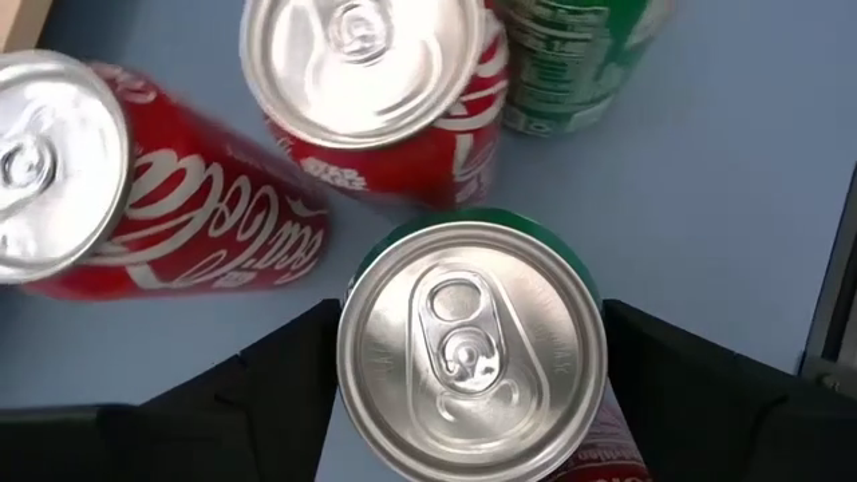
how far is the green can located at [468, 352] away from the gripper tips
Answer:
The fingertips are 1.9 cm from the green can located at [468, 352].
